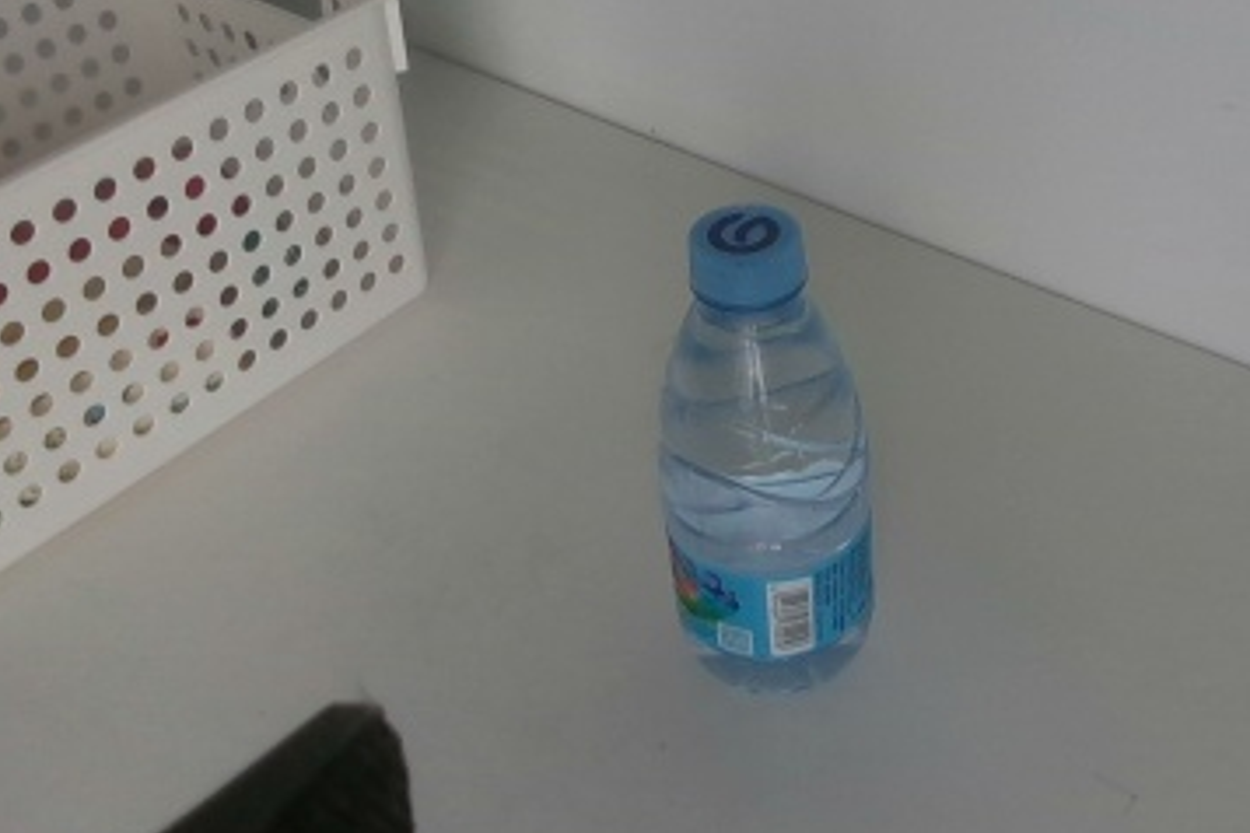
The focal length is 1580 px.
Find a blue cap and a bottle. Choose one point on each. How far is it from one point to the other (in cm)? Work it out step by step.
Blue cap: at (751, 260), depth ≈ 41.6 cm
Bottle: at (765, 453), depth ≈ 44.4 cm
Gap in the image plane ≈ 5.2 cm
Depth gap = 44.4 − 41.6 = 2.8 cm
Total distance = √(gap in the image plane² + depth gap²) = √(5.2² + 2.8²) = 5.9 cm
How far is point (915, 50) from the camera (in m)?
0.65
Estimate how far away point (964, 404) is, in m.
0.62
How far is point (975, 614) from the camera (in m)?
0.54
